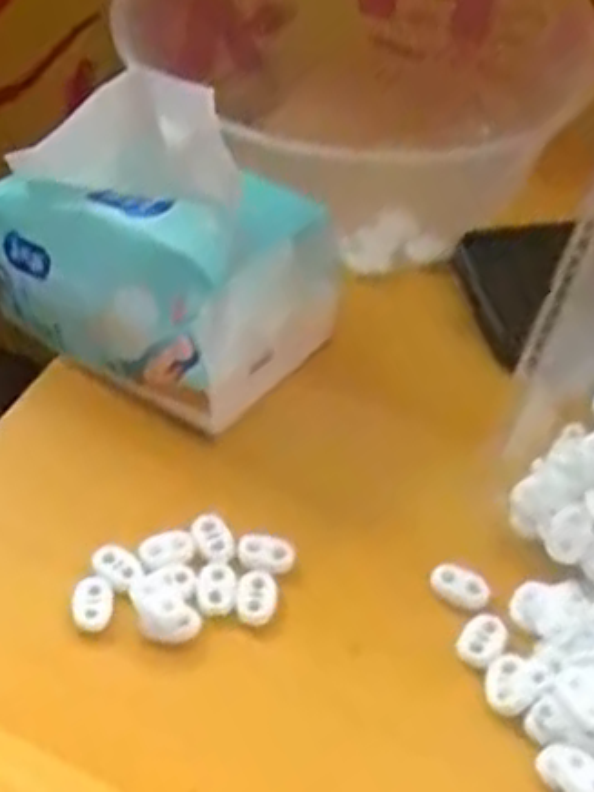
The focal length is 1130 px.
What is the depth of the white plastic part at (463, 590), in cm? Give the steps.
Opposite edges: (431, 571), (489, 602)
Actual span ~ 2.5 cm
Span in the image = sqrt((489 - 431)**2 + (602 - 571)**2) = 66 px
Distance = focal length * actual span / span in the image = 1130 * 2.5 / 66 = 42.8 cm
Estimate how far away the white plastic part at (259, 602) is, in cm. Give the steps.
Opposite edges: (257, 570), (257, 627)
Actual span ~ 2.2 cm
Span in the image = 627 - 570 = 57 px
Distance = focal length * actual span / span in the image = 1130 * 2.2 / 57 = 43.6 cm
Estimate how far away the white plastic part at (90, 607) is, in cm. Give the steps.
Opposite edges: (92, 575), (92, 633)
Actual span ~ 2.2 cm
Span in the image = 633 - 575 = 58 px
Distance = focal length * actual span / span in the image = 1130 * 2.2 / 58 = 42.9 cm
